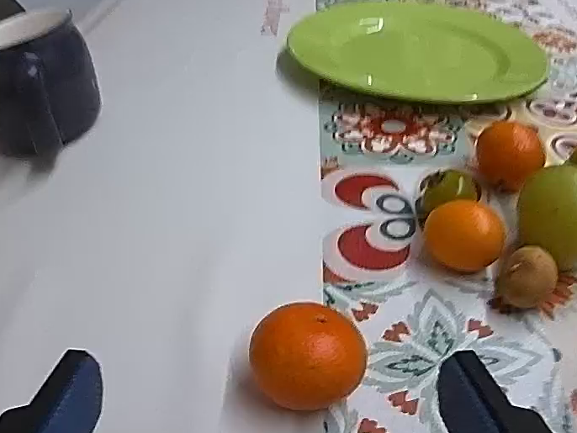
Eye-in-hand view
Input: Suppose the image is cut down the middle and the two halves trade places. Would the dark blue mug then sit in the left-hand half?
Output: No.
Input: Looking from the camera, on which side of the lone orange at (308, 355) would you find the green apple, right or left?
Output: Right.
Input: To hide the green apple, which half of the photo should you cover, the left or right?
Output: Right.
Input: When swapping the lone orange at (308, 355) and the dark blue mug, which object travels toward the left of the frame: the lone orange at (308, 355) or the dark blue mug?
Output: The lone orange.
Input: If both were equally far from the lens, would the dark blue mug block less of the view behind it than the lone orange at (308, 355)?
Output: No.
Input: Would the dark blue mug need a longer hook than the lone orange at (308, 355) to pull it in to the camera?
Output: Yes.
